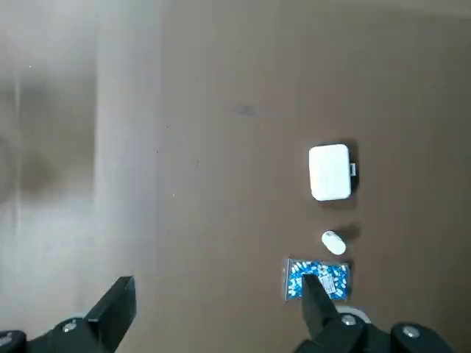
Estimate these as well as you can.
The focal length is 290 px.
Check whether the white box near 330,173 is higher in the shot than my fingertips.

yes

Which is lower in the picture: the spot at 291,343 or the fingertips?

the spot at 291,343

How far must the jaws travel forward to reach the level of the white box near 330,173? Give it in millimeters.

401

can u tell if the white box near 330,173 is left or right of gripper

right

